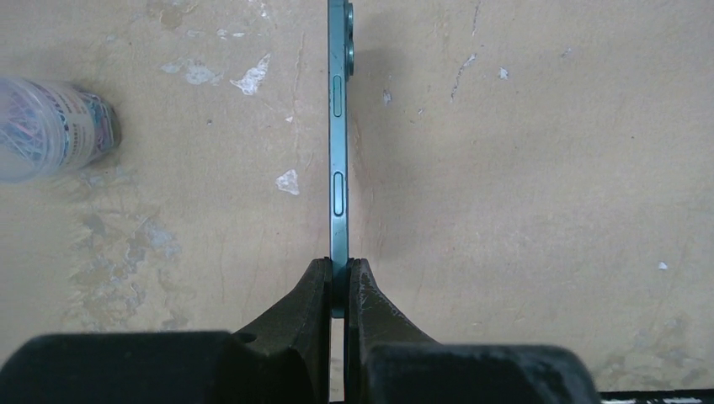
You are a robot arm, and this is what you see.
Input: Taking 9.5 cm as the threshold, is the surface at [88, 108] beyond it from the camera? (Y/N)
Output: Y
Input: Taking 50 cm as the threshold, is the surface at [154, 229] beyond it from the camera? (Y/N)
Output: N
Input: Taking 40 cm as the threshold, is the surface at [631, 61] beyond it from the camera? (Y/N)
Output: N
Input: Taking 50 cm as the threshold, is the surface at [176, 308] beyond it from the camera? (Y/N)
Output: N
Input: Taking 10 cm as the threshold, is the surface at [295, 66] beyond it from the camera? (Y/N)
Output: Y
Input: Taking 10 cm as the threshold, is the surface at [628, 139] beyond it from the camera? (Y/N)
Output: Y
